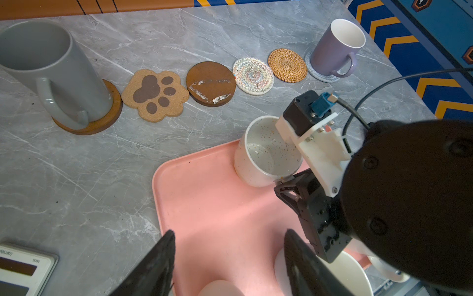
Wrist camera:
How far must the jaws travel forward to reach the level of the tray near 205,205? 6 in
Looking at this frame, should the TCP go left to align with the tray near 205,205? yep
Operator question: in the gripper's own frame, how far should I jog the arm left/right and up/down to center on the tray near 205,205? left: 2 in / down: 5 in
